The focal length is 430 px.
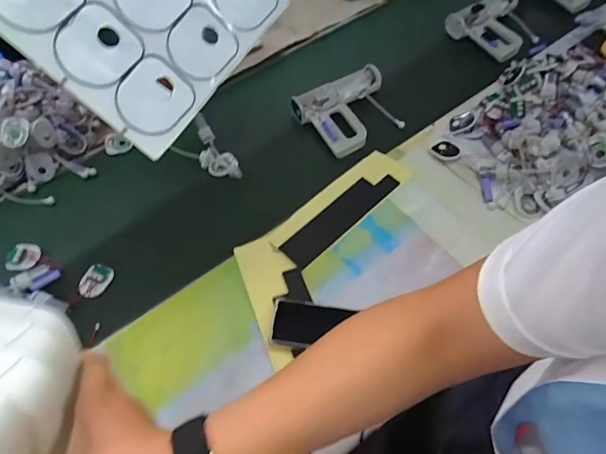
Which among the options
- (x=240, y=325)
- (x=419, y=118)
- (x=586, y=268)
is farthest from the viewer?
(x=419, y=118)

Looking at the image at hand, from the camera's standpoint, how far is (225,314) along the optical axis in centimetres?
72.2

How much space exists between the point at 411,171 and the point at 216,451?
66.7 cm

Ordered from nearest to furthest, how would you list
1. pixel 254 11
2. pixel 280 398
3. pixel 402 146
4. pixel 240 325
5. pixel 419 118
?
pixel 280 398, pixel 254 11, pixel 240 325, pixel 402 146, pixel 419 118

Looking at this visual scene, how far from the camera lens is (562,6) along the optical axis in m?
1.13

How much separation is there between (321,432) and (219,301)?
0.46 m

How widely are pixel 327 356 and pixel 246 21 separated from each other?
0.27 metres

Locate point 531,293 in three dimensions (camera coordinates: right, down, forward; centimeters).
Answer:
(12.6, 3.7, 23.7)

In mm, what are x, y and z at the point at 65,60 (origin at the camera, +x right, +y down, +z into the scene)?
(-156, -109, 281)

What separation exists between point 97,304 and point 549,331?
28.44 inches

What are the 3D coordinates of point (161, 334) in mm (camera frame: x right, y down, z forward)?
(-229, 174, 695)

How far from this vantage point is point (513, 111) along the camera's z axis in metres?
0.83

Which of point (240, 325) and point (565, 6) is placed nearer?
point (240, 325)

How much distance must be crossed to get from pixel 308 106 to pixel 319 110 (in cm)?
3.1

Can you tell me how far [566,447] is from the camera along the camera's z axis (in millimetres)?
228

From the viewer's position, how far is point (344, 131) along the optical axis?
90.5 cm

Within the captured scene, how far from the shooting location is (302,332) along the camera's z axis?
65.4cm

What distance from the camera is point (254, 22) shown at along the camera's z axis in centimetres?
34.9

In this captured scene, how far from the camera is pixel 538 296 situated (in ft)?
0.77

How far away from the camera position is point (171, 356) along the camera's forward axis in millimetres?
698

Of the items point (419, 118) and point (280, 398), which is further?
point (419, 118)

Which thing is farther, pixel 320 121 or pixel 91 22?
pixel 320 121

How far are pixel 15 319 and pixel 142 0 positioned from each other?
0.23 metres
